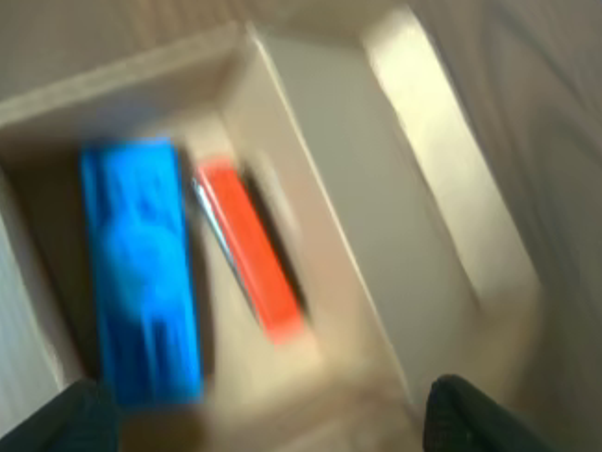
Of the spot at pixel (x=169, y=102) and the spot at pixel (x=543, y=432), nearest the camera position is the spot at pixel (x=169, y=102).
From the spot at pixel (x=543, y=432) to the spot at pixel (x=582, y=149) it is 204 millimeters.
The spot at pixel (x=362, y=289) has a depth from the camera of 287 millimeters.
